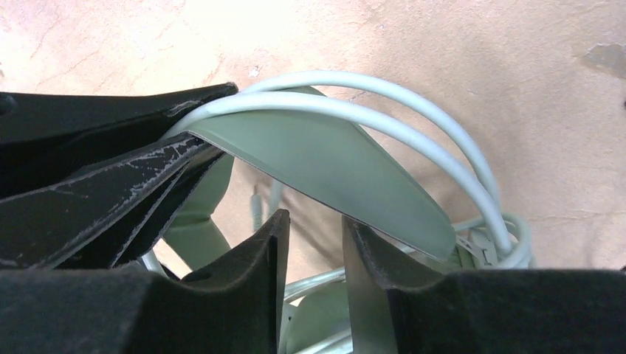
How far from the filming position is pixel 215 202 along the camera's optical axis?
0.168 meters

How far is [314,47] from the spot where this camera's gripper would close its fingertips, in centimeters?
10.4

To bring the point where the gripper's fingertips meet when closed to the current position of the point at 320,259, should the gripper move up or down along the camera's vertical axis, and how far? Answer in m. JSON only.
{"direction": "down", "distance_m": 0.049}

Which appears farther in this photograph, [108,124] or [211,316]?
[108,124]

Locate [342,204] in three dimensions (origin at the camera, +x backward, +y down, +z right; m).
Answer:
(-0.119, 0.008, 0.009)

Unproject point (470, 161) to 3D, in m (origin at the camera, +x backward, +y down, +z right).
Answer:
(-0.124, -0.008, 0.059)

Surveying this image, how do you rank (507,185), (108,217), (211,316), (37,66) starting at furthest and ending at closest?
1. (37,66)
2. (507,185)
3. (108,217)
4. (211,316)

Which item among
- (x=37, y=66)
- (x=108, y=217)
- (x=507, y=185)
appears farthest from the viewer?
(x=37, y=66)

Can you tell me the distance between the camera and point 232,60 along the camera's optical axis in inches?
8.16

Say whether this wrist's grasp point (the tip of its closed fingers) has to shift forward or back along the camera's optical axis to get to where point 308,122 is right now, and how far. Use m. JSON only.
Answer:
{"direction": "back", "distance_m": 0.030}

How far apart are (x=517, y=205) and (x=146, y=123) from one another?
21.1cm

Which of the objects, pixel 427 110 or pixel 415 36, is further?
pixel 415 36

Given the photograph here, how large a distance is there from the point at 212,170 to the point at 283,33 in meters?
0.098

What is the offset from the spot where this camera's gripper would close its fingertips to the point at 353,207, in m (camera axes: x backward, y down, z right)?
(0.029, -0.006, 0.015)

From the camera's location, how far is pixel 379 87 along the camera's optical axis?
0.121m

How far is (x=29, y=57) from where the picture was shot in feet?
0.818

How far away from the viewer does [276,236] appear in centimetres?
10.7

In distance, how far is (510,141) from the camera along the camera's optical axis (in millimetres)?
187

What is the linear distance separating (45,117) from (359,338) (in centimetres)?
10.5

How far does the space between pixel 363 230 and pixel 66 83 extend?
0.275m

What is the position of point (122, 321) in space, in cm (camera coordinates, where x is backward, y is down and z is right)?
(-3.1, 1.4, -1.9)

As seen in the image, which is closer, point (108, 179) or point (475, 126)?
point (108, 179)

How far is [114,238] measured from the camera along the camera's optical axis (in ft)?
0.367

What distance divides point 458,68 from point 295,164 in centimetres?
11.9

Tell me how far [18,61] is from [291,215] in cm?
25.0

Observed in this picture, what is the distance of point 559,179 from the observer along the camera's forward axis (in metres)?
0.189

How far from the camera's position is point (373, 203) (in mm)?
124
